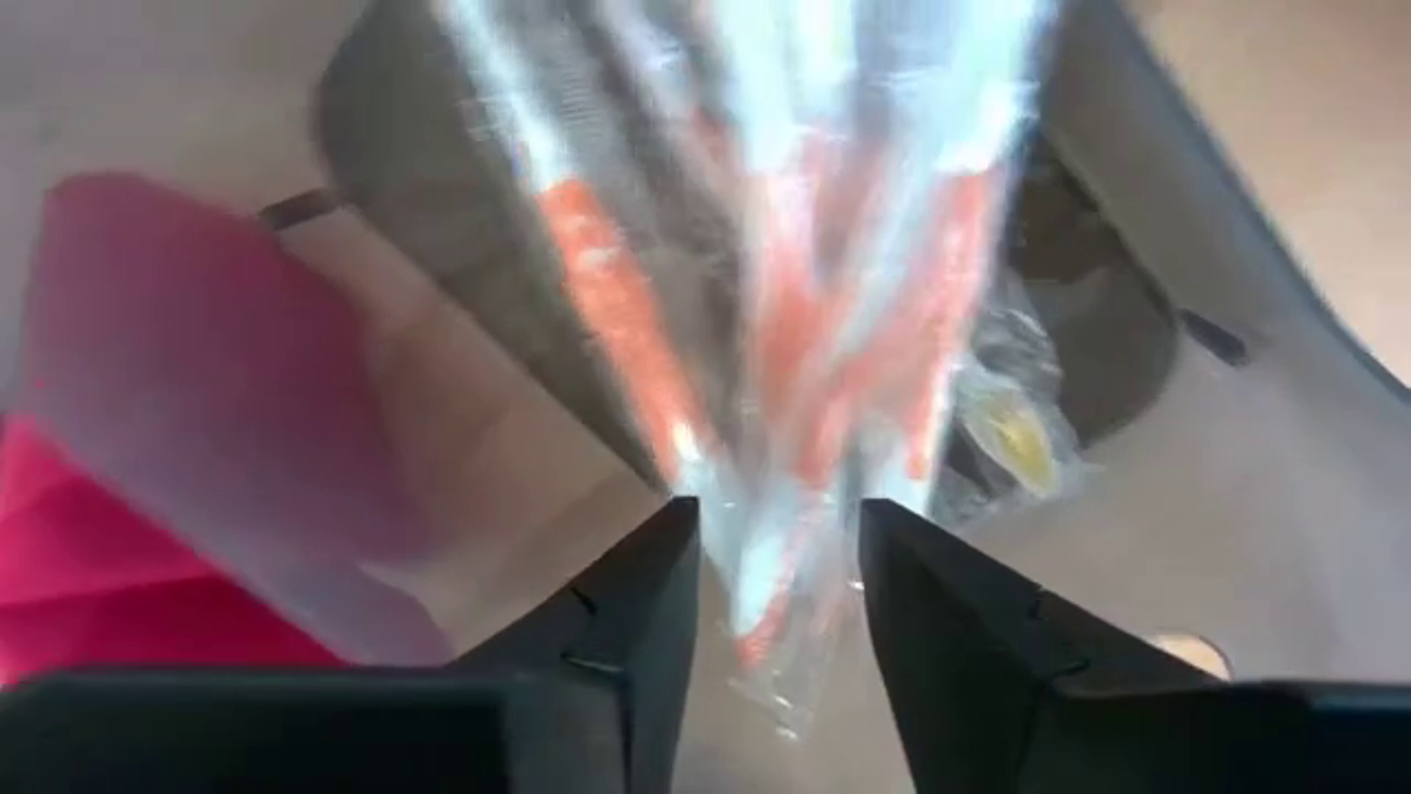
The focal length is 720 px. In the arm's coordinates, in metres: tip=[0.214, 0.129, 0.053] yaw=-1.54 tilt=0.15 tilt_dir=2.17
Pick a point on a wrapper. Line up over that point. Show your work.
Wrapper: at (649, 120)
Spot straight below the gripper: (781, 488)
Gap right in the image ≈ -0.022 m
Gap up in the image ≈ 0.057 m
Image right, in the arm's axes = (cos(yaw), sin(yaw)) = (cos(-1.54), sin(-1.54)) = (0.031, -1.000)
Image up, in the arm's axes = (-sin(yaw), cos(yaw)) = (1.000, 0.031)
Move = gap right × image right + gap up × image up = -0.022 × (0.031, -1.000) + 0.057 × (1.000, 0.031) = (0.056, 0.024) m
Target = tip + move = (0.214, 0.129) + (0.056, 0.024) = (0.270, 0.153) m
Length of the move = √(0.056² + 0.024²) = 0.061 m
Lined up to begin with (within 0.02 m)? 0.061 ≥ 0.02, so no
